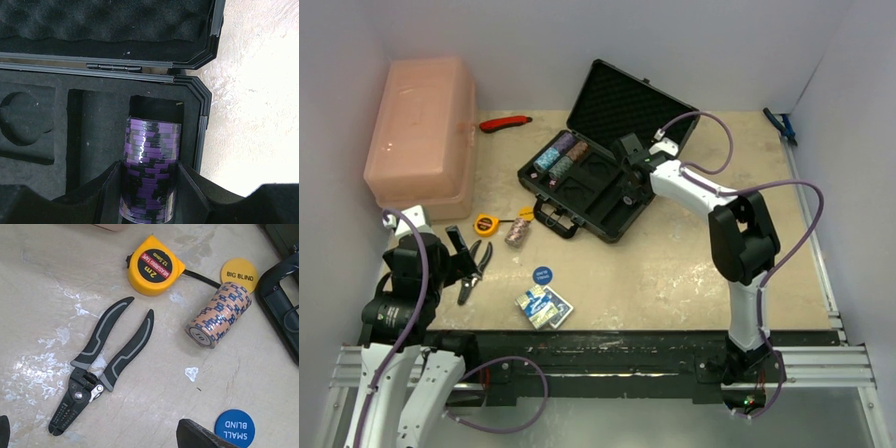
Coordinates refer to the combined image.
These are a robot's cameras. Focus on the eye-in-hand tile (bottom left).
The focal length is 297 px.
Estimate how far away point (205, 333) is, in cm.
31.6
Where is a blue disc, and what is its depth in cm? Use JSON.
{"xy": [234, 427], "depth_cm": 34.5}
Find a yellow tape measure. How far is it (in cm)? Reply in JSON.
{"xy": [151, 266], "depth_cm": 33.3}
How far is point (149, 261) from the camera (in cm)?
33.3
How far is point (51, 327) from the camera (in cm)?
33.6
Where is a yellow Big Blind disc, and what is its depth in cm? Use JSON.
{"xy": [239, 274], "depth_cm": 36.3}
